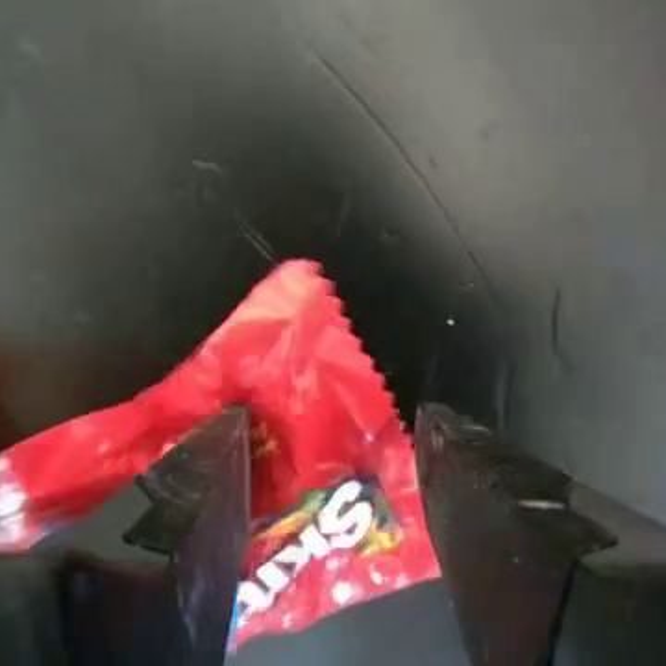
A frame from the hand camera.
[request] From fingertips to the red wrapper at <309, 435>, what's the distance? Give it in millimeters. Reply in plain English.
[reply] I estimate 10 millimeters.
